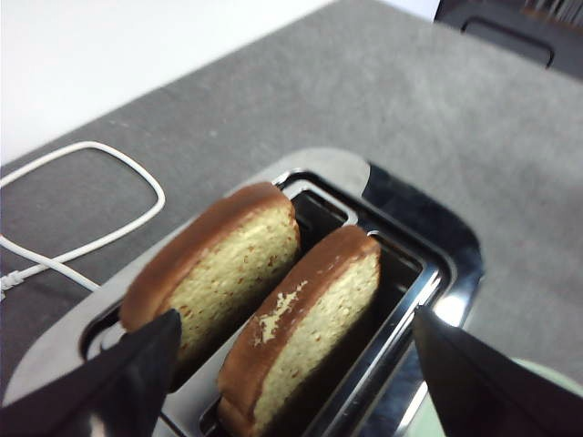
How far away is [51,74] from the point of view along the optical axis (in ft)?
1.606

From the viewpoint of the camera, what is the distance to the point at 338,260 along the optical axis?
181 mm

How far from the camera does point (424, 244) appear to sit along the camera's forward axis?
247 millimetres

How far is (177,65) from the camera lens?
0.641 m

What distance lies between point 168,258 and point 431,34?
0.844m

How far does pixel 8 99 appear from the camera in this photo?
464mm

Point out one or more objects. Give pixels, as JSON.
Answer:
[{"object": "white power cable", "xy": [109, 238]}]

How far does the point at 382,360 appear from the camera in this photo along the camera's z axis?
19.9 centimetres

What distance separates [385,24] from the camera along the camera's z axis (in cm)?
85.9

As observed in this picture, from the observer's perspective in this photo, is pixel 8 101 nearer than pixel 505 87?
Yes

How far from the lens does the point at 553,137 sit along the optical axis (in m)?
0.652

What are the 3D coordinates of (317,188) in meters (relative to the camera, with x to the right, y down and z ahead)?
(0.012, -0.020, 0.269)

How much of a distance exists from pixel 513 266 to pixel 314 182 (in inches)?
12.80

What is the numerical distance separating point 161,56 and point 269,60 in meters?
0.189

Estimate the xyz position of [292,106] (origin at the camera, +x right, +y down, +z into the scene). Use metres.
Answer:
(-0.008, -0.174, 0.637)

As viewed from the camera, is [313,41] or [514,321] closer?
[514,321]

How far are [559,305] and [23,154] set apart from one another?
65.0 cm

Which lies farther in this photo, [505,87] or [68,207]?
[505,87]
